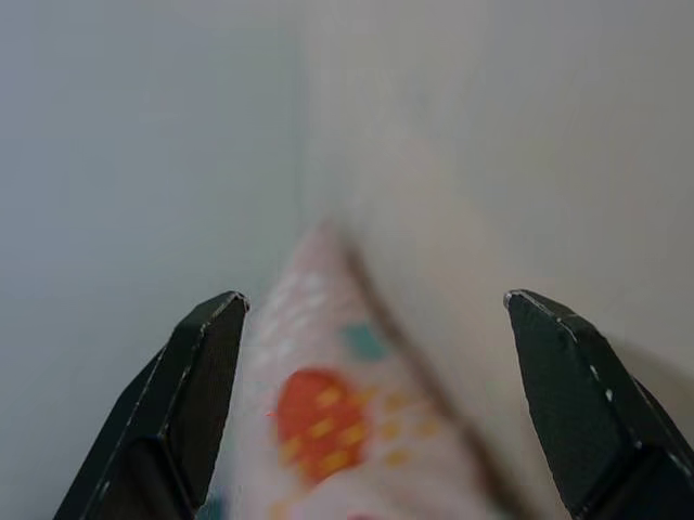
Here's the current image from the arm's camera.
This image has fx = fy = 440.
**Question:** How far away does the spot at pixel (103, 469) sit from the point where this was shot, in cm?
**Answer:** The spot at pixel (103, 469) sits about 6.3 cm away.

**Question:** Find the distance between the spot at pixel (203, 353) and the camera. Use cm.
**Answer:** I'd say 8.2 cm.

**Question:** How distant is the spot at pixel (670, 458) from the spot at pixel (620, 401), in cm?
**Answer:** Close to 1.0 cm.

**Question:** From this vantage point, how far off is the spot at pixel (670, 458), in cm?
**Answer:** It's about 6.4 cm away.

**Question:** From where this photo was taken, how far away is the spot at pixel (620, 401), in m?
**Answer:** Depth: 0.072 m.

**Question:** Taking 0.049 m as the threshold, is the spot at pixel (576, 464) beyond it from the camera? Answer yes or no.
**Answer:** Yes.

